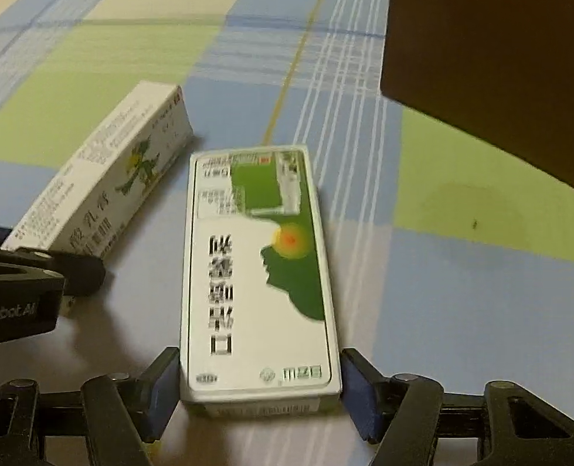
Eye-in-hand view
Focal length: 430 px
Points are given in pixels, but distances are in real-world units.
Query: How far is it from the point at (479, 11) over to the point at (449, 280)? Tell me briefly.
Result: Straight line: 135 mm.
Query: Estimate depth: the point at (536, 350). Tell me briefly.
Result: Depth: 174 mm.
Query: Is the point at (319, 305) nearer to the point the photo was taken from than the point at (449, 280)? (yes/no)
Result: yes
